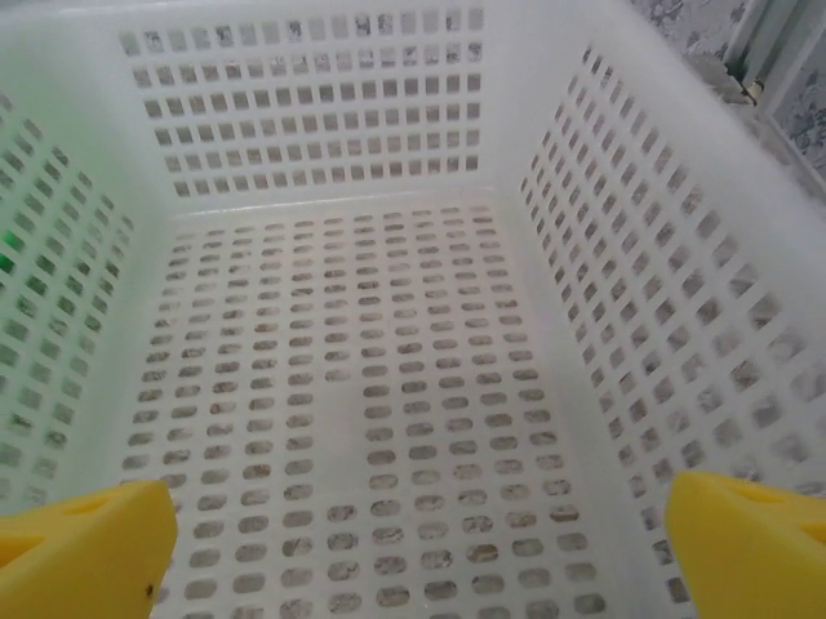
how much further does the gripper need to advance to be level with the white basket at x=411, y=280
Give it in inches. Digits only.
=> 6
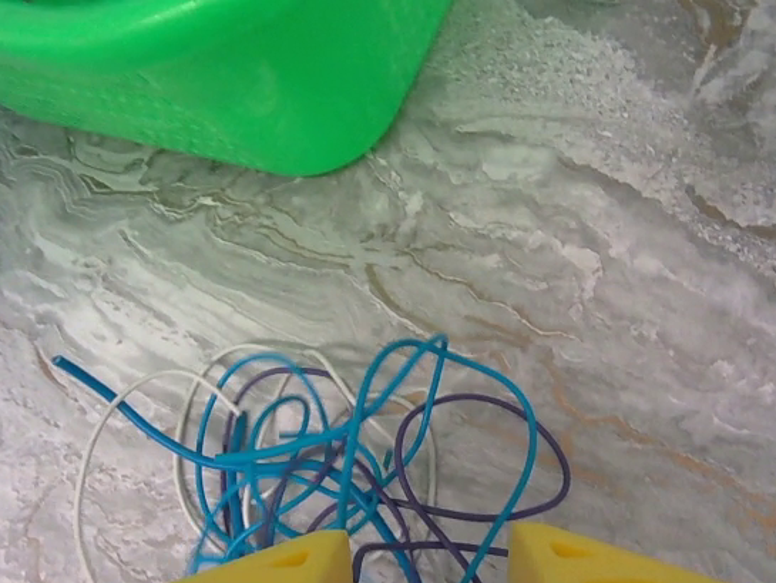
how much further does the gripper need to advance to be level with the green basket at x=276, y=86
Give it in inches. Digits only.
=> 4
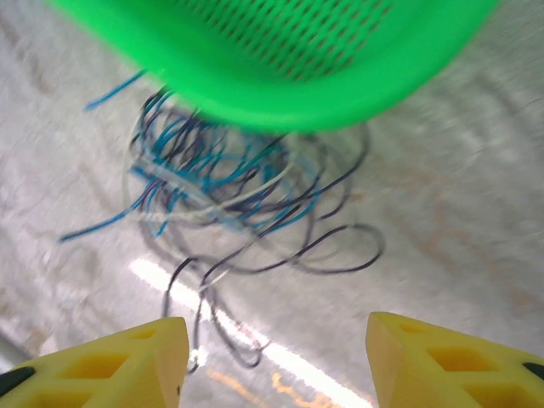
how much further does the gripper need to advance to be level with the green basket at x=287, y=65
Give it in inches. Digits only.
=> 6
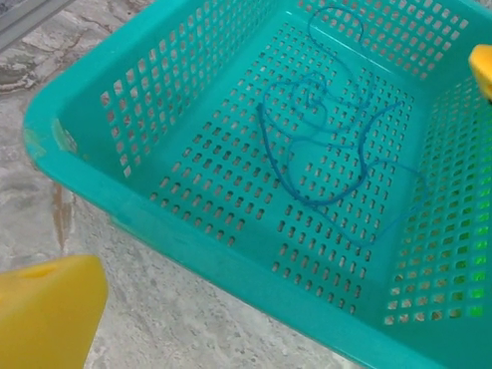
how much further does the gripper need to advance to be level with the teal basket at x=145, y=129
Give it in inches. Digits only.
=> 7
